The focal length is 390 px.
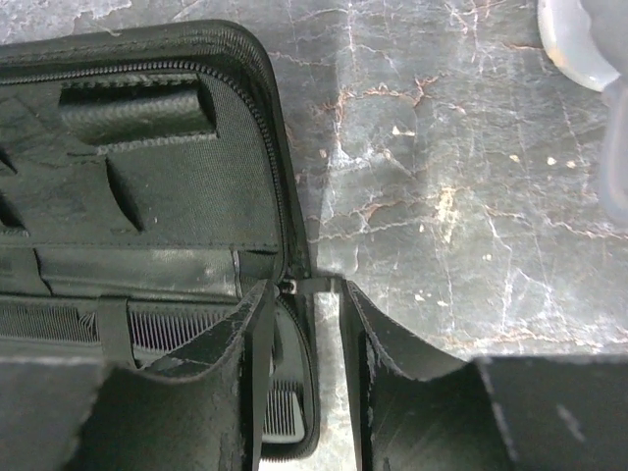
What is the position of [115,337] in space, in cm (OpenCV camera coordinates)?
(-10.6, 5.4, 20.5)

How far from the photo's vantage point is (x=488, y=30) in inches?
5.49

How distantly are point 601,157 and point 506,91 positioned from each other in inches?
1.70

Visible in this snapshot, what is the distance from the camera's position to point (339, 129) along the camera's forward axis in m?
0.161

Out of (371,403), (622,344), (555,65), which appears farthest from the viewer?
(622,344)

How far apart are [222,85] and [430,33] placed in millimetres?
80

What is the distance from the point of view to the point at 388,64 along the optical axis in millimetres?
150

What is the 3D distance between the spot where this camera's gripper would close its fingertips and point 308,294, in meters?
0.035

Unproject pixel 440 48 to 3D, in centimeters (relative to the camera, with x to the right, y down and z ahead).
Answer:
(4.8, -7.1, 14.4)

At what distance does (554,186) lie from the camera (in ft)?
0.493

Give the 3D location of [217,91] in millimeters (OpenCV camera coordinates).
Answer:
(-35, -54, 141)

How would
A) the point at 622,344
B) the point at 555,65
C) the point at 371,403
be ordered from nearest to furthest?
the point at 371,403 → the point at 555,65 → the point at 622,344

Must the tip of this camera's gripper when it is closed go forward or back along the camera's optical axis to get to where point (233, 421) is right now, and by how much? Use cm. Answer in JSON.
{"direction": "back", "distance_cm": 7.6}

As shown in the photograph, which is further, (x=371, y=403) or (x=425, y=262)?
(x=425, y=262)

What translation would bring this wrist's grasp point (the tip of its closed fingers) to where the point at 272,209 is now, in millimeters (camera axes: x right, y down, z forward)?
(-15, -32, 18)

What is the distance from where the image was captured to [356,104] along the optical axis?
15.7cm

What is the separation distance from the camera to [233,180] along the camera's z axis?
16.3cm

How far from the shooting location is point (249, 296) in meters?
0.127

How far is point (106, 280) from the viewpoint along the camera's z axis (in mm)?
198

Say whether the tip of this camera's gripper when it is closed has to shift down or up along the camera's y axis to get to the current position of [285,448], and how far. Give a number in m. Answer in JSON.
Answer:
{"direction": "down", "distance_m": 0.094}

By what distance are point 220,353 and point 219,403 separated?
2.0cm

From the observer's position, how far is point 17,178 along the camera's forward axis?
17.0 centimetres

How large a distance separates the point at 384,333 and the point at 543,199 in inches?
4.04

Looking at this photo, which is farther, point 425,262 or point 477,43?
point 425,262

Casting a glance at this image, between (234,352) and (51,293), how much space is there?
7.14 inches

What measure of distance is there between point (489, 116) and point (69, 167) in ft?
0.573

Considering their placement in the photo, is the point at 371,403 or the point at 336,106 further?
the point at 336,106
